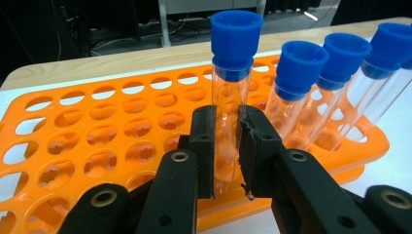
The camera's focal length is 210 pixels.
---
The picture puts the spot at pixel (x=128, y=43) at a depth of 167.3cm.
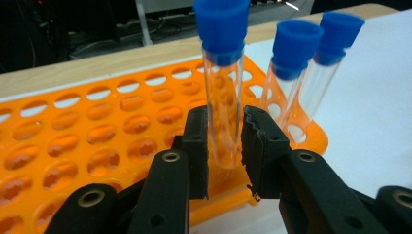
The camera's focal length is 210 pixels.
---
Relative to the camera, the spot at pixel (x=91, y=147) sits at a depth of 12.7cm.
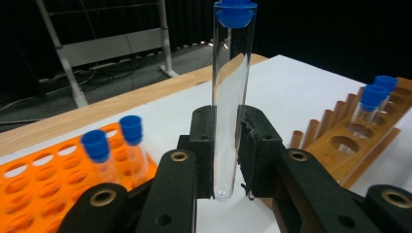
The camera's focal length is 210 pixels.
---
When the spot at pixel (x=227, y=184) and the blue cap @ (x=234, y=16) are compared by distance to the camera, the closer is the blue cap @ (x=234, y=16).
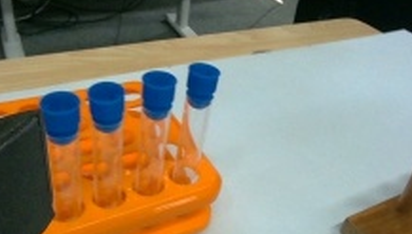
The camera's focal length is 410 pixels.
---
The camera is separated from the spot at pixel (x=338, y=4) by 150.2cm.
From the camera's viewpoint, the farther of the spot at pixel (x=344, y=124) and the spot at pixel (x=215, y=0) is the spot at pixel (x=215, y=0).
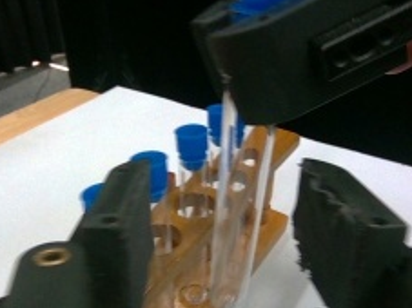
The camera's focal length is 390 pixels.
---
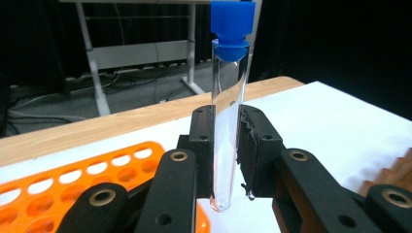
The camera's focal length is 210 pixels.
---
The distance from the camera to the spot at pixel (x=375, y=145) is 33.7cm.
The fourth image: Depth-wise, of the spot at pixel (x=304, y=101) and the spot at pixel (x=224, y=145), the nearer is the spot at pixel (x=224, y=145).
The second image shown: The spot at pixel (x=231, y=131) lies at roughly 8.4cm from the camera.
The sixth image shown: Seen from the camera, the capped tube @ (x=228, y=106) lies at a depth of 7.7cm.
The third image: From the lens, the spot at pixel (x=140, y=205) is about 6.9cm away.
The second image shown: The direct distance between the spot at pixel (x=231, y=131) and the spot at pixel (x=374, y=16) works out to 52.5cm.
